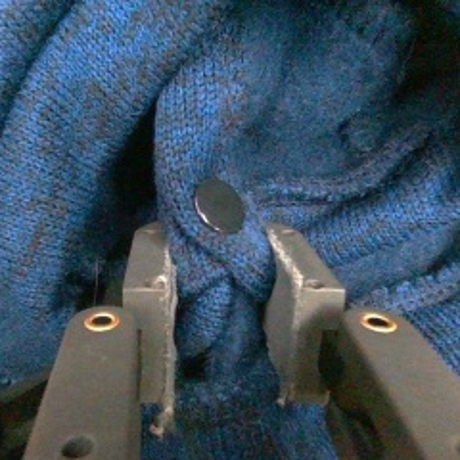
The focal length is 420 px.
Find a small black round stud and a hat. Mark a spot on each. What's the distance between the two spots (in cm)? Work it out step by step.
Small black round stud: pixel (219, 206), depth ≈ 9.0 cm
Hat: pixel (12, 142), depth ≈ 8.6 cm
Offset in the image plane ≈ 4.5 cm
Depth offset = 9.0 − 8.6 = 0.4 cm
Distance = √(offset in the image plane² + depth offset²) = √(4.5² + 0.4²) = 4.5 cm
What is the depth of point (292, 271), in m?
0.081
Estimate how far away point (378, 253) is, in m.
0.102
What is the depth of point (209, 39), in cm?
8.7
